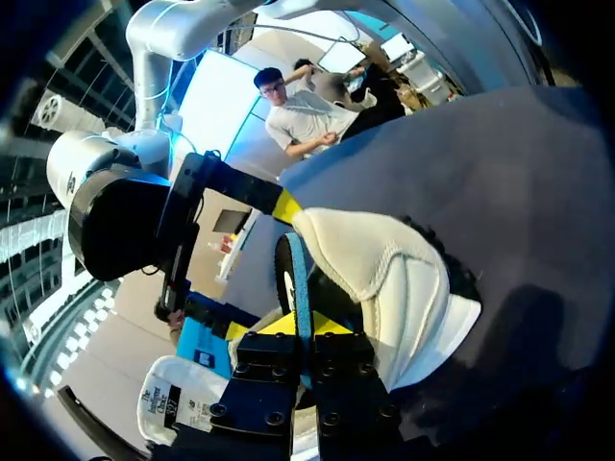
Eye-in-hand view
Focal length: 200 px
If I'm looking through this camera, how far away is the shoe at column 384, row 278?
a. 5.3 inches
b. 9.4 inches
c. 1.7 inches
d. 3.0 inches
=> d
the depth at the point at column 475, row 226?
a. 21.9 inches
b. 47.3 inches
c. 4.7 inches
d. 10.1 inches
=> c
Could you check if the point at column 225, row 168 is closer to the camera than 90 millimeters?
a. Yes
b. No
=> b
